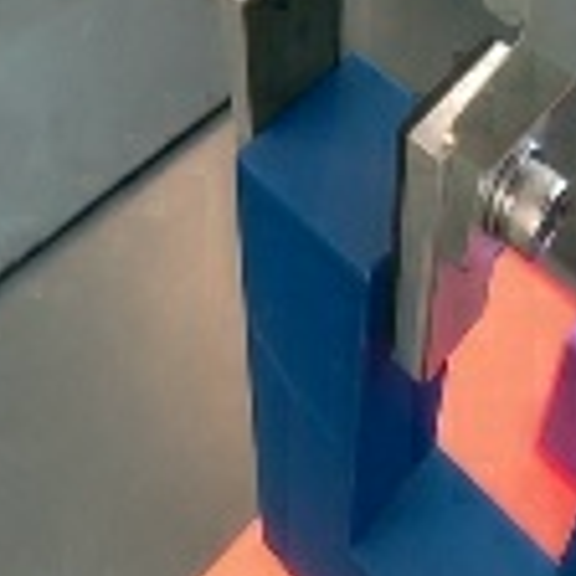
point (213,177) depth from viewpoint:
510 mm.
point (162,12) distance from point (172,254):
125 mm.
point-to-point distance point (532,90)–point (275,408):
80 mm.
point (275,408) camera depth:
173 mm.
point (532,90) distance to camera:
114 mm.
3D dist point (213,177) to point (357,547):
350 mm.
